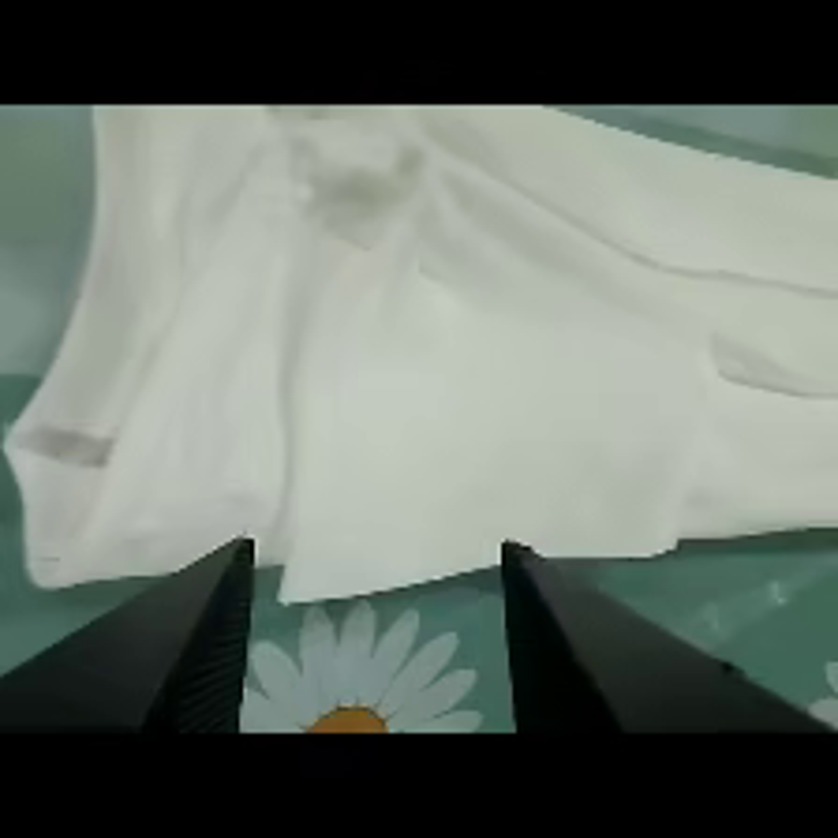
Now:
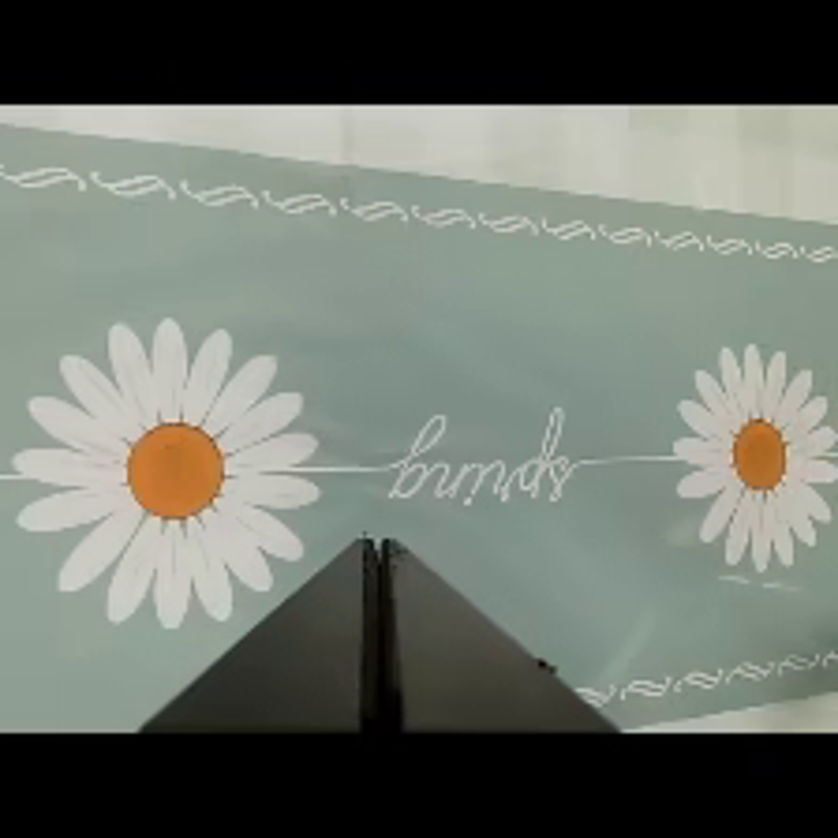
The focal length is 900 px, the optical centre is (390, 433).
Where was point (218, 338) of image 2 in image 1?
[407, 616]
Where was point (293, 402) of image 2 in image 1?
[468, 678]
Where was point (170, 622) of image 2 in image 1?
out of view
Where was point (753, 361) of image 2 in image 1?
out of view
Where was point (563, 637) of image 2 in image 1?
out of view
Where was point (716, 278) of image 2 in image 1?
out of view
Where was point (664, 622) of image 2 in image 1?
out of view
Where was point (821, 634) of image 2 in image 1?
out of view
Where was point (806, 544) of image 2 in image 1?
out of view
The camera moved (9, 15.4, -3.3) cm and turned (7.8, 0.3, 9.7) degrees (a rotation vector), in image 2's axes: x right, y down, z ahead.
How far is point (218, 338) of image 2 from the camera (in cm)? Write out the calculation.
In image 1: (407, 616)
Lens distortion: small
Without the rotation = (407, 616) rotated by (-7.8, -0.3, -9.7) degrees = (445, 742)
Disparity in y = 742 − 338 = 404 px
Pixels from centre = 742 − 433 = 309 px
Depth = (focal length × move down − pixels from centre × move ahead) / disparity = (900 × 15.4 − 309 × (-3.3)) / 404 = (13860 − (-1019.7)) / 404 = 14879.7 / 404 = 36.8 cm
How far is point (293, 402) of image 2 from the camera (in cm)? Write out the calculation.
In image 1: (468, 678)
Lens distortion: small
Without the rotation = (468, 678) rotated by (-7.8, -0.3, -9.7) degrees = (520, 797)
Disparity in y = 797 − 402 = 395 px
Pixels from centre = 797 − 433 = 364 px
Depth = (focal length × move down − pixels from centre × move ahead) / disparity = (900 × 15.4 − 364 × (-3.3)) / 395 = (13860 − (-1201.2)) / 395 = 15061.2 / 395 = 38.1 cm
